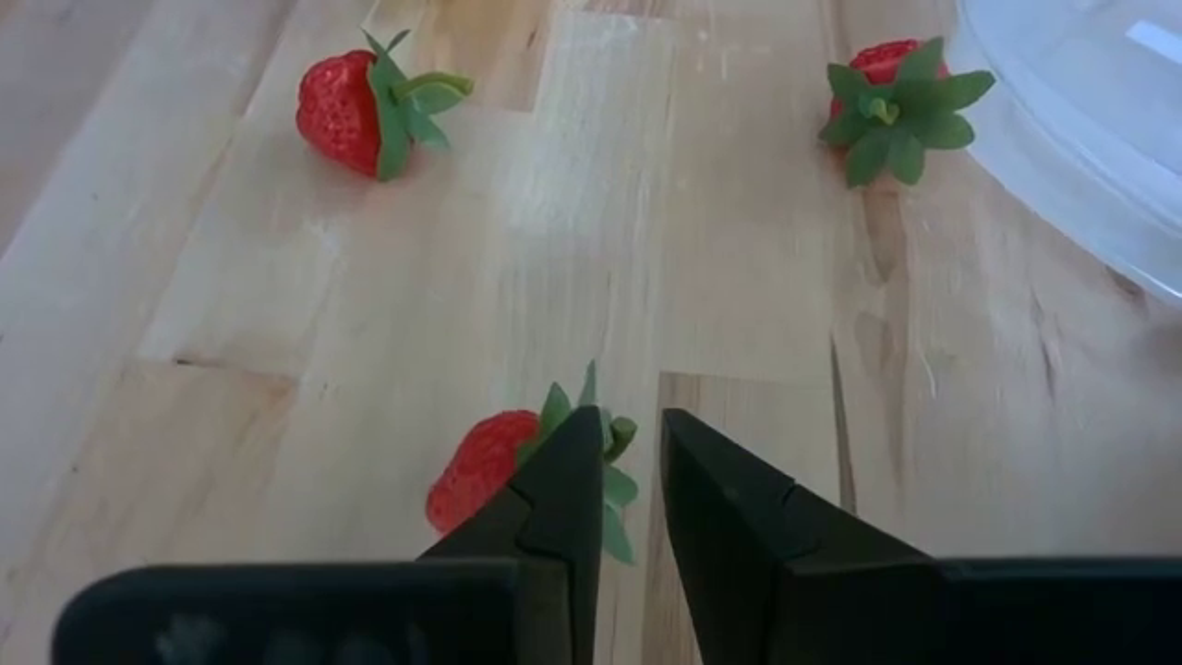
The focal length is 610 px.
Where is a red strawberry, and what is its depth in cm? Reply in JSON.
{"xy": [482, 468], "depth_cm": 11.6}
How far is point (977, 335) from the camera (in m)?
0.155
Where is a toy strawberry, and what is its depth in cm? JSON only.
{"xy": [366, 108], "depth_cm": 15.3}
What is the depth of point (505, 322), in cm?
15.3
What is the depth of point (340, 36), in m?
0.195
